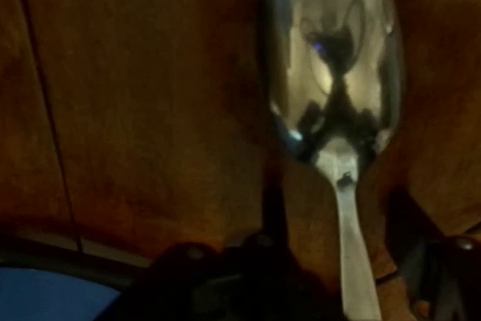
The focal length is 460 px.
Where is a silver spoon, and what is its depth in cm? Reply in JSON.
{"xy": [331, 33], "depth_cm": 11.6}
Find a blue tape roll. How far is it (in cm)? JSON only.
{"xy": [9, 311], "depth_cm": 16.0}
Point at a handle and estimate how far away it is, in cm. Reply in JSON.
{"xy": [359, 289], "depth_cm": 17.3}
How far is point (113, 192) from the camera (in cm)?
17.8
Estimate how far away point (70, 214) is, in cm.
18.7
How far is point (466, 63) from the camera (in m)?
0.133
